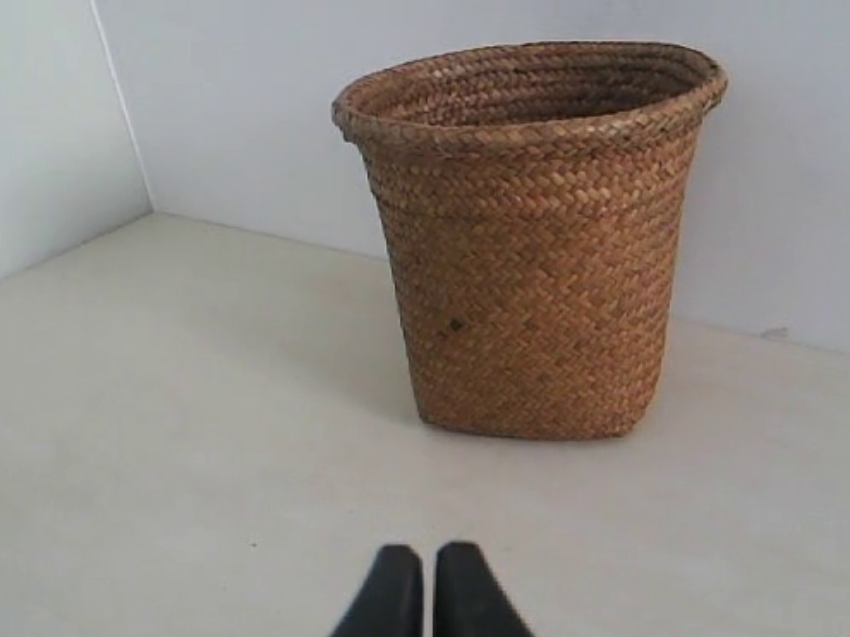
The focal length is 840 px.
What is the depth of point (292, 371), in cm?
75.8
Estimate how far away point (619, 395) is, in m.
0.596
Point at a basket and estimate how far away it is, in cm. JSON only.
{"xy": [528, 167], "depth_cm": 48.1}
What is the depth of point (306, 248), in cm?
101.0
